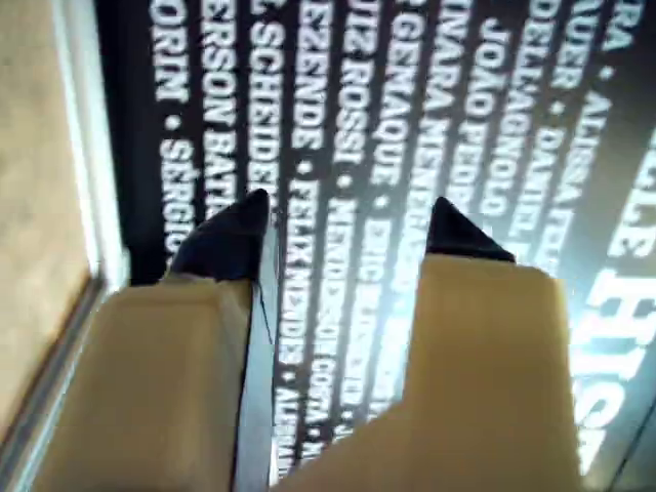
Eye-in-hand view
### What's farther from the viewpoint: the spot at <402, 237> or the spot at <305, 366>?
The spot at <305, 366>.

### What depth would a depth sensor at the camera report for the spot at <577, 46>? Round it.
About 0.53 m.

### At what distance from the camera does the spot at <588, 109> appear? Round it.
Roughly 0.56 m.

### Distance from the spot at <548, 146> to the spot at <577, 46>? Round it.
I'd say 0.10 m.

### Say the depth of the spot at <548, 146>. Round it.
Maybe 0.58 m.

